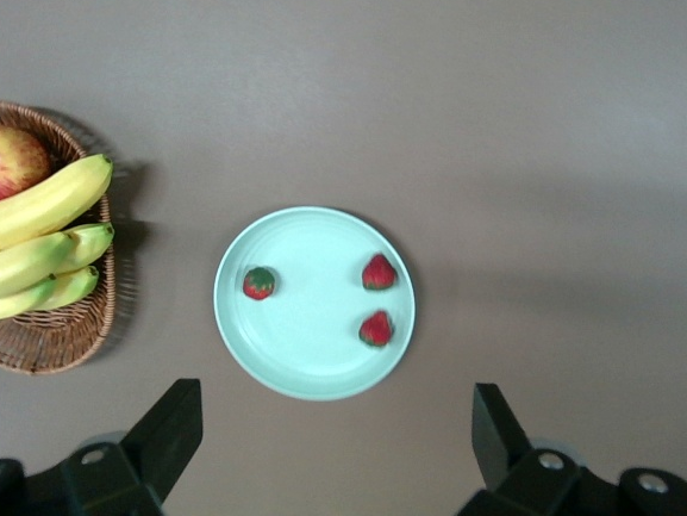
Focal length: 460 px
<question>Tell me how far the end effector's fingertips are from the strawberry at pixel (378, 277).</question>
<answer>27.0cm</answer>
<question>Depth reading at the pale mint-green plate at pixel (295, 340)?</question>
<answer>47.8cm</answer>
<question>How far should you strafe to line up with the pale mint-green plate?</question>
<answer>6.4cm to the left</answer>
